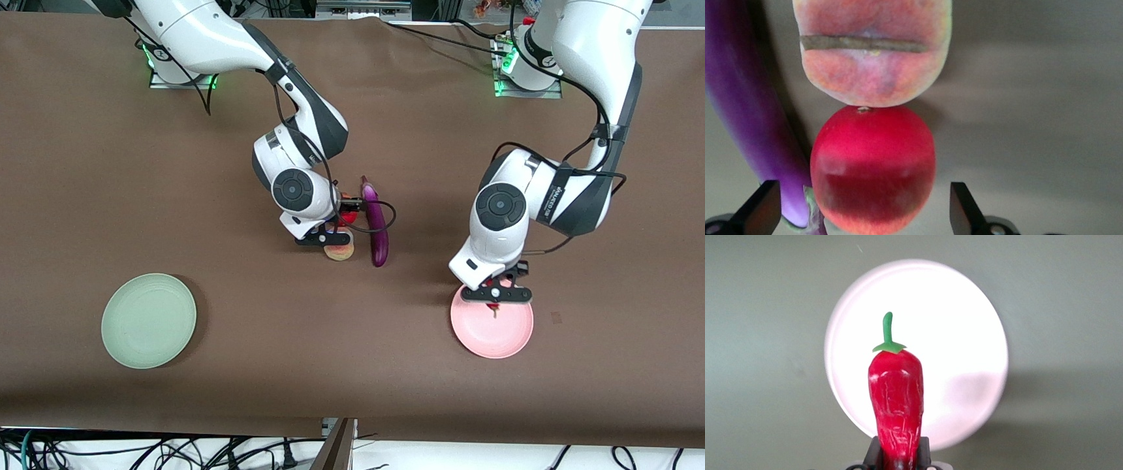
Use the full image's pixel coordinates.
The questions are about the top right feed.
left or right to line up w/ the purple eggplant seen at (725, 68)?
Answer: left
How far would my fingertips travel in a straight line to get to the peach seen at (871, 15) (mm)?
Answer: roughly 100 millimetres
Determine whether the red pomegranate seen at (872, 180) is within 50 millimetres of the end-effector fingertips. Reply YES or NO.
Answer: YES
